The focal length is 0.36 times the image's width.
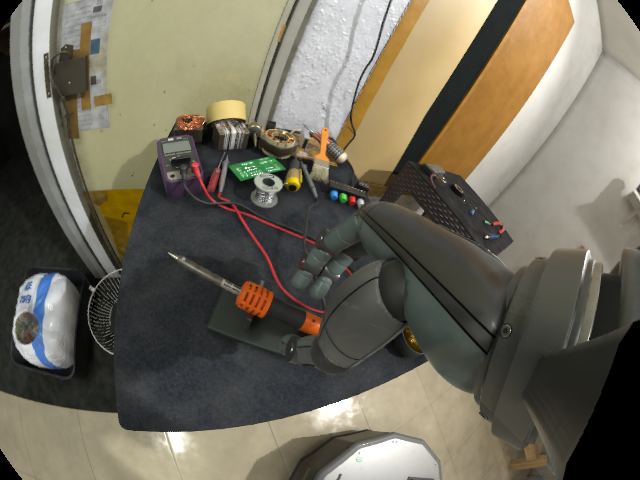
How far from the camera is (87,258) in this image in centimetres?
58.9

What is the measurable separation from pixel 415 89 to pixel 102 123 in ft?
2.899

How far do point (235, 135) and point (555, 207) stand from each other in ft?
6.547

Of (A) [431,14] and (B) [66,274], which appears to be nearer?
(A) [431,14]

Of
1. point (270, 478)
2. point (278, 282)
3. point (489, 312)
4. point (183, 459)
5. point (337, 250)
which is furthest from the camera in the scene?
point (270, 478)

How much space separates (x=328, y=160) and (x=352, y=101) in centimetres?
22.5

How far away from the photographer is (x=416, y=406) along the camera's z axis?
2.905ft

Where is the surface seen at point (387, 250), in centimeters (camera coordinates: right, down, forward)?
(2.9, 0.5, 9.7)

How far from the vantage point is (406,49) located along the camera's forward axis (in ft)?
1.467

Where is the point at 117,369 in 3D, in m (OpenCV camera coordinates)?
(-0.193, 0.123, 0.134)

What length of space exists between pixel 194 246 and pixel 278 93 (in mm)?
434

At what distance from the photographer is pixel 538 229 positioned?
3.887 ft

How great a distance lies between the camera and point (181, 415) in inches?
5.45

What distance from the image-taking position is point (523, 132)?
2.911 feet

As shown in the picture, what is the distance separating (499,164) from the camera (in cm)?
109.5

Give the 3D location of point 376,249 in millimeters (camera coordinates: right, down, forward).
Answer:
(27, 5, 108)

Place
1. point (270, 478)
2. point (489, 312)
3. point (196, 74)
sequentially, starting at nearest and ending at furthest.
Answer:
point (489, 312) < point (196, 74) < point (270, 478)

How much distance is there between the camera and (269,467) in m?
0.541

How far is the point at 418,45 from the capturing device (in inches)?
17.26

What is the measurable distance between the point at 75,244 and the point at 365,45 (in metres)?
1.152

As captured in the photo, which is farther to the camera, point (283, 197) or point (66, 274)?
point (66, 274)

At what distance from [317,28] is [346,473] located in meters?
1.184

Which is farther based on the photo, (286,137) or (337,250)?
(286,137)
